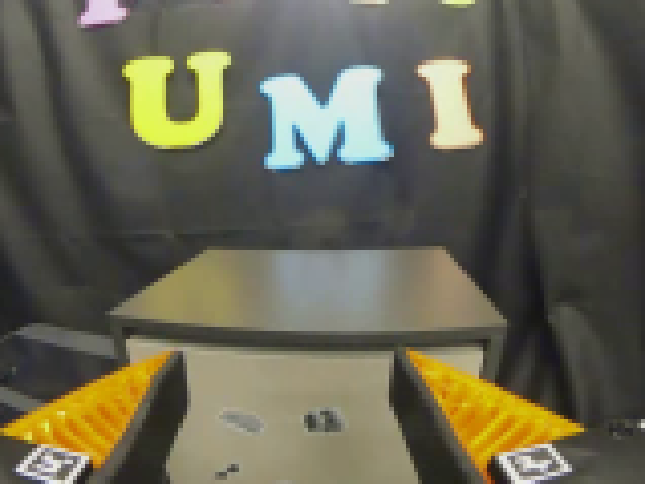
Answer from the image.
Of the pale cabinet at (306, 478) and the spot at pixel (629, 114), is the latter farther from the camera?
yes
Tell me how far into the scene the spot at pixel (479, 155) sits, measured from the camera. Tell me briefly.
About 113.7 cm.
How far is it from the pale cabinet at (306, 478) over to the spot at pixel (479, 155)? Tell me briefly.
About 103.5 cm apart.
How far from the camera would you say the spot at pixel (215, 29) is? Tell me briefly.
Depth: 109.8 cm.
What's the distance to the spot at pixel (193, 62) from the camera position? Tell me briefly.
Estimated at 110.6 cm.
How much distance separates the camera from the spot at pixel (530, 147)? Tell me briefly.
Around 109.5 cm.
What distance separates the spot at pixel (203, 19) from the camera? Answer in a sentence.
That's 108.8 cm.
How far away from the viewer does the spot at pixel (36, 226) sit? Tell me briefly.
104.9 cm from the camera.
